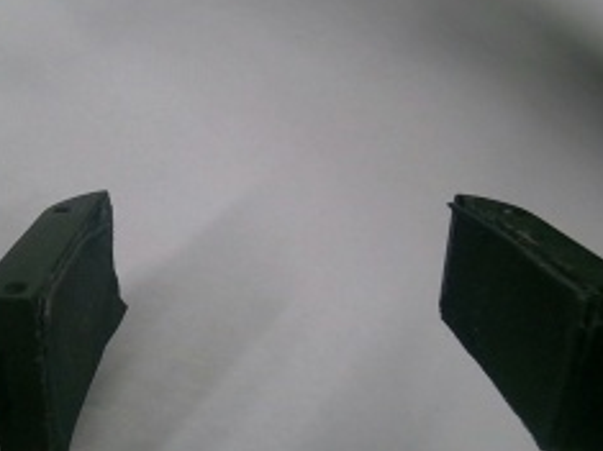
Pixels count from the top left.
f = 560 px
**Question:** distance camera the spot at pixel 458,67
Measure in inches. Number only.
**Answer:** 9.5

**Question:** How far from the camera would you say the spot at pixel 193,301 is, in inches? Number only.
**Answer:** 5.0

**Question:** How far from the camera would you say the spot at pixel 180,329 is, in inches? Number only.
**Answer:** 4.8

**Question:** Camera distance of the spot at pixel 334,421, in inches? Number only.
**Answer:** 5.1

**Question:** whether the spot at pixel 150,129 is farther from the viewer than the spot at pixel 73,303
Return a boolean.
**Answer:** true

**Question:** How far from the camera would you say the spot at pixel 596,114 is, in inches? Number only.
**Answer:** 10.8

